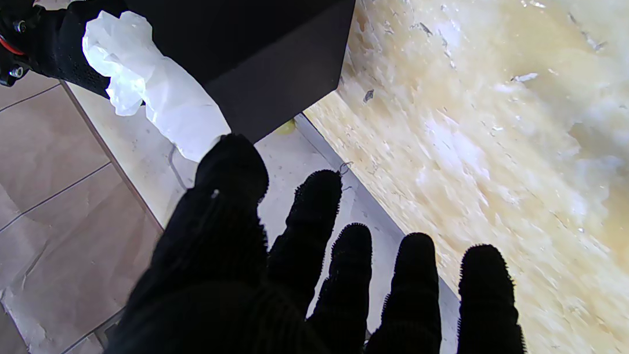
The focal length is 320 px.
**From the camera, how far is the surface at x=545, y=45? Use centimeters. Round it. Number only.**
15

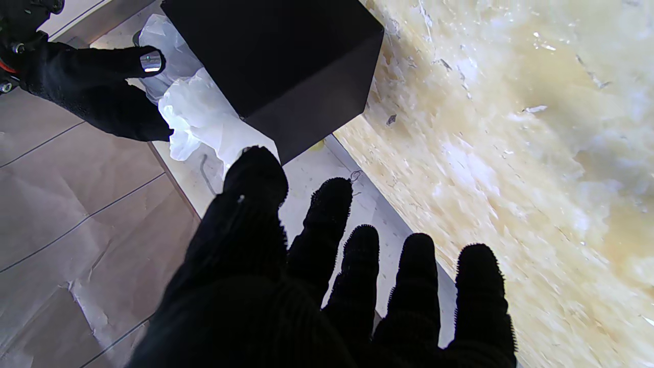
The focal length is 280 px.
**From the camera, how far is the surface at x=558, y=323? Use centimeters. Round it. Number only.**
29

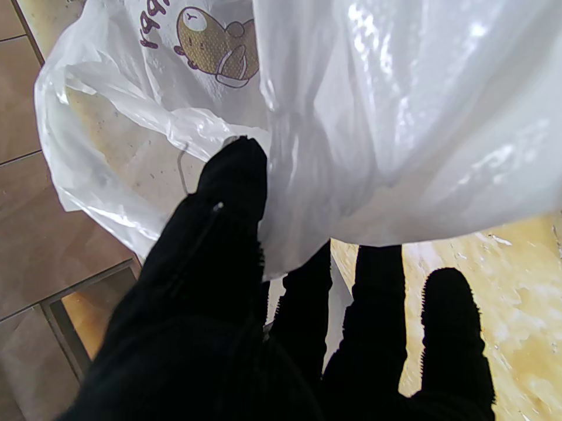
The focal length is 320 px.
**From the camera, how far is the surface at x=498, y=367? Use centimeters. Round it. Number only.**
28

